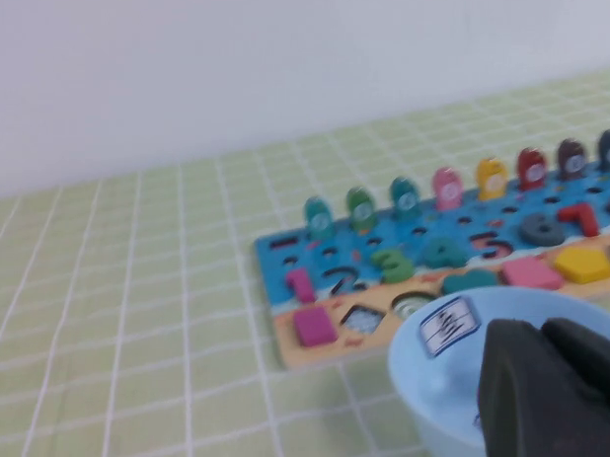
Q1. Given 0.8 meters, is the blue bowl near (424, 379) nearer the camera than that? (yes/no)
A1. yes

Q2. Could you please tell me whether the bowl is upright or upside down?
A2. Upright

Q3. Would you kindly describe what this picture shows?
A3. A colourful board with small pegs and shaped pieces sits behind a light blue bowl, with a dark gripper partly in view at the lower right.

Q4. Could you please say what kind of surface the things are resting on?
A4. They are on a flat tan surface marked with a grid of pale, broken lines.

